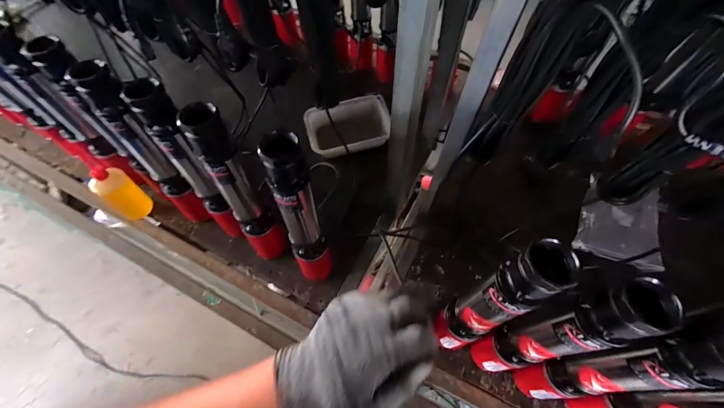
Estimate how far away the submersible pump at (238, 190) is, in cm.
60.4
